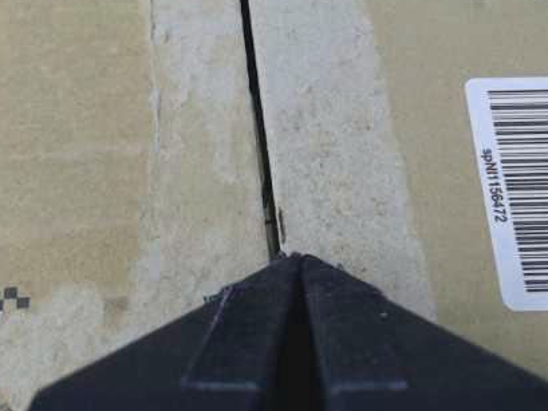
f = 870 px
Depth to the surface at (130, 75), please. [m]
0.20
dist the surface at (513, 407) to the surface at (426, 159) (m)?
0.10
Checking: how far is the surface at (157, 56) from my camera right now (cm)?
20
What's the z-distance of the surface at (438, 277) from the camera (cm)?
17
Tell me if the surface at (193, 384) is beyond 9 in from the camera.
nope
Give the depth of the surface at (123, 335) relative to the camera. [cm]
16
